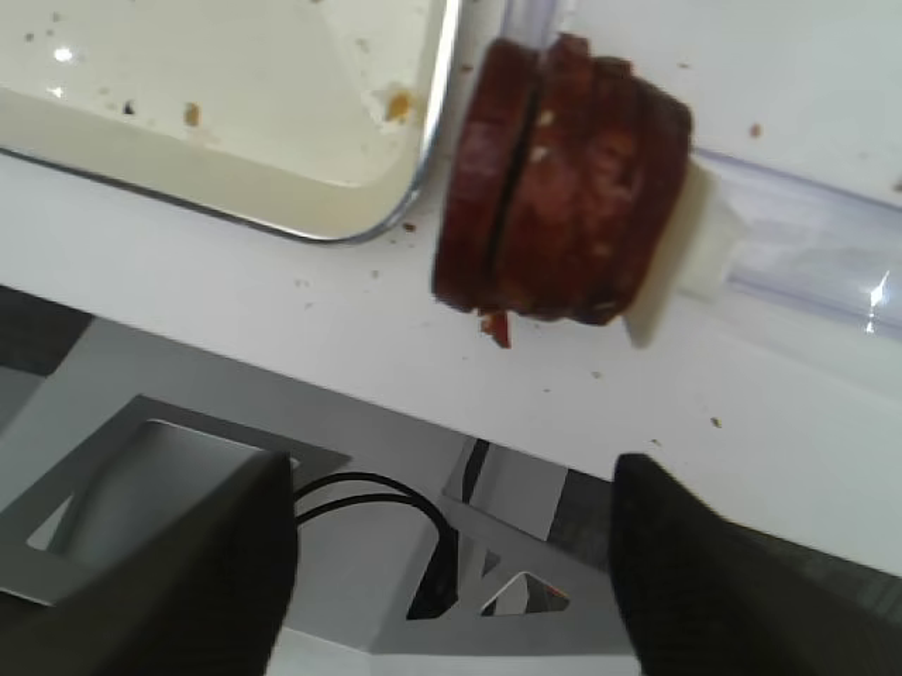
From the current fingertip position, the tray located at (279,116) is reached by moving 4.9 centimetres left, 5.5 centimetres up and 10.7 centimetres forward.
